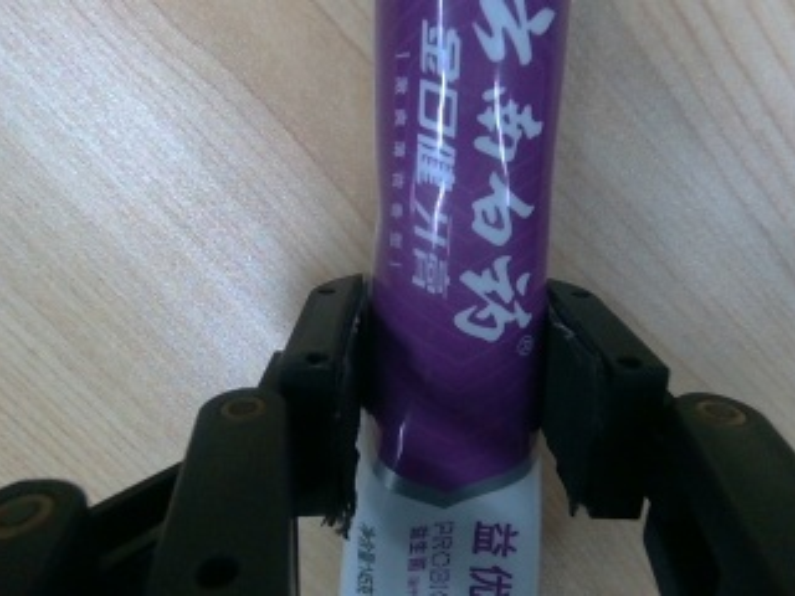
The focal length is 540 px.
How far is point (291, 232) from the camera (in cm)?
10.6
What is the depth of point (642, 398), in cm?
6.8
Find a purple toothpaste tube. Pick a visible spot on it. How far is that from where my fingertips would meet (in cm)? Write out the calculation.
Where the fingertips would meet: at (436, 339), depth ≈ 11.2 cm
Purple toothpaste tube: at (470, 53), depth ≈ 6.3 cm
Ahead = object depth - fingertip depth = 6.3 - 11.2 = -4.9 cm
Right of the fingertips ≈ 0.0 cm
Down from the fingertips ≈ -3.7 cm
Total distance = √(ahead² + right² + down²) = √((-4.9)² + 0.0² + (-3.7)²) = 6.1 cm
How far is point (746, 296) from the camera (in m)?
0.108
